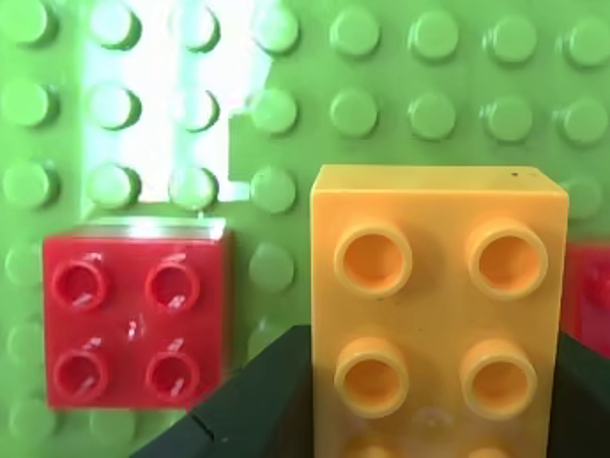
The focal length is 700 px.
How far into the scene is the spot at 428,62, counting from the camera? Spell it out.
six inches
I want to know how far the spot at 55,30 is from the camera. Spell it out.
six inches
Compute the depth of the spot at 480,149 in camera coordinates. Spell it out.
six inches
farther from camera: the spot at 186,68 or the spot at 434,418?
the spot at 186,68
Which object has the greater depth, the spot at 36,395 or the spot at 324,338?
the spot at 36,395
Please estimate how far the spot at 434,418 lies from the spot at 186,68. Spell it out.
four inches
